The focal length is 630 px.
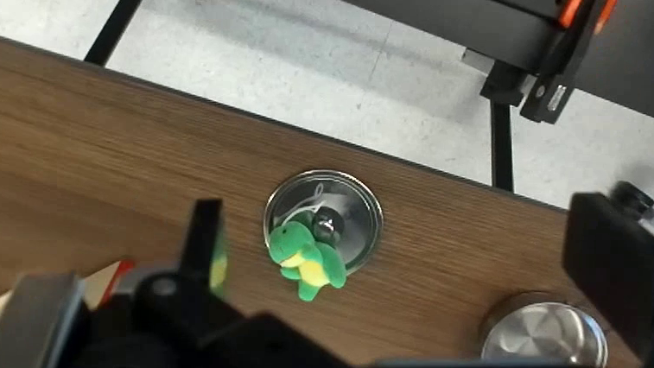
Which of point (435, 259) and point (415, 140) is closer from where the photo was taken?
point (435, 259)

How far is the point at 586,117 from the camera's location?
1.283 m

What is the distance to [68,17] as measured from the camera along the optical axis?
47.54 inches

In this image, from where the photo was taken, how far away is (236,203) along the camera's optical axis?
1.771 feet

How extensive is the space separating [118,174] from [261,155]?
0.124 meters

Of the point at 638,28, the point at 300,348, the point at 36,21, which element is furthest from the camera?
the point at 36,21

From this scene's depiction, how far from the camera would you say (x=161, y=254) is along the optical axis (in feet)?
1.820

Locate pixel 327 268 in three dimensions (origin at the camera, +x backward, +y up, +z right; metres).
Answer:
(-0.529, -0.069, 0.000)

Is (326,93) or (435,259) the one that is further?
(326,93)

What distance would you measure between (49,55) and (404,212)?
320 millimetres

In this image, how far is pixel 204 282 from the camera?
0.119 meters

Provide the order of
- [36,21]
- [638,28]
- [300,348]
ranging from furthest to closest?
[36,21], [638,28], [300,348]

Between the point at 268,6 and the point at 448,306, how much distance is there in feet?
2.608

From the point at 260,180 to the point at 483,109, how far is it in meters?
0.835

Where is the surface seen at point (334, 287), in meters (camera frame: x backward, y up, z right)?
(-0.534, -0.086, 0.006)

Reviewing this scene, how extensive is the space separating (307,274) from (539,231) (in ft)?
0.651

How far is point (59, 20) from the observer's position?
3.971 feet

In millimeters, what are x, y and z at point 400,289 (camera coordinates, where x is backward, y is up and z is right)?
(-561, -92, 63)

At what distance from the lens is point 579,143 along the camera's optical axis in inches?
51.16

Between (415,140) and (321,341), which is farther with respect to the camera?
(415,140)

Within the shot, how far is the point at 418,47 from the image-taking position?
1217mm

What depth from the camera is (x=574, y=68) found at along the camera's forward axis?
46.9cm

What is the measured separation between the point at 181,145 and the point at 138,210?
71 mm
